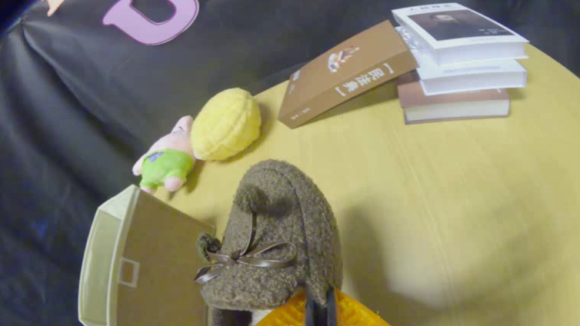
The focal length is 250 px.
The camera is separated from the thin ribbon bow near <246, 260> by 12.8 centimetres.
The distance of the brown book near <342, 73> from the spot at <442, 223> is about 29.4 centimetres.
Comparing how far the brown book near <342, 73> and the spot at <215, 207> are from the camera, the farther is the spot at <215, 207>.
The storage box near <145, 271> has a depth from the camera of 27.1 centimetres.
As far as I can tell, the yellow knitted ball near <224, 124> is 46.0 centimetres from the camera.
The yellow knitted ball near <224, 124> and the storage box near <145, 271> sit about 31.7 centimetres from each other.
The range from the camera to the spot at <125, 195> is 33.8 centimetres.
Of the spot at <335, 7> and the spot at <471, 44>, the one farther from the camera is the spot at <335, 7>.
